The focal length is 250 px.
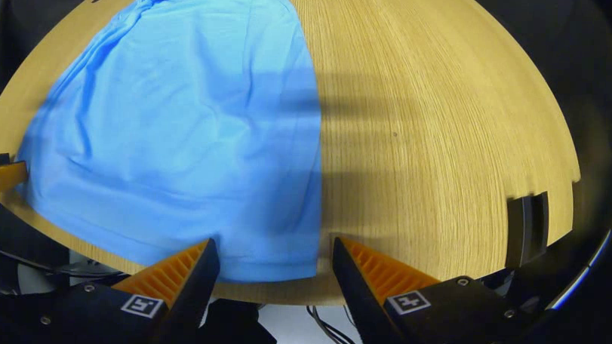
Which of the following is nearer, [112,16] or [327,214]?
[327,214]

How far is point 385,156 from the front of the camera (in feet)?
0.542

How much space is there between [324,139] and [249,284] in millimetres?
120

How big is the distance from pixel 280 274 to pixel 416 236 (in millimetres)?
91

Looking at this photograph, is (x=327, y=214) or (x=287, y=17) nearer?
(x=327, y=214)

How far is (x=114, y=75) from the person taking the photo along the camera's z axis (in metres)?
0.179

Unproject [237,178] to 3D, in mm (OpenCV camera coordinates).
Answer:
(-44, 5, 152)

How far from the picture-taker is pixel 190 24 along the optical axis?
0.209 m

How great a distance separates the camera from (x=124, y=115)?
0.163 m

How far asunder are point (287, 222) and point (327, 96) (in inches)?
4.40

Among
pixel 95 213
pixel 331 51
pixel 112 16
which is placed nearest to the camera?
pixel 95 213

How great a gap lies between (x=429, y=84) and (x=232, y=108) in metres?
0.177

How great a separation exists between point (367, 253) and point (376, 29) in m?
0.252

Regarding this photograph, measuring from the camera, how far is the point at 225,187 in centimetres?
14.9

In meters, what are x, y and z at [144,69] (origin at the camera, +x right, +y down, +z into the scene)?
(-0.160, -0.113, 0.182)

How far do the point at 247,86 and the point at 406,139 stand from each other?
133 mm

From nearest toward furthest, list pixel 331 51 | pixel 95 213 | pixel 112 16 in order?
pixel 95 213, pixel 331 51, pixel 112 16

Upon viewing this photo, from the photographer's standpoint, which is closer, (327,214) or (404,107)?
(327,214)

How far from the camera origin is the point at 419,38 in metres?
0.217

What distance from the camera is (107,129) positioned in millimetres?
157

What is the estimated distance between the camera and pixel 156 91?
173mm

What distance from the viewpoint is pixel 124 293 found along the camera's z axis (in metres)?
0.063

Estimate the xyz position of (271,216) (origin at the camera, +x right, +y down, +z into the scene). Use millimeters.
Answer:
(-20, 31, 144)
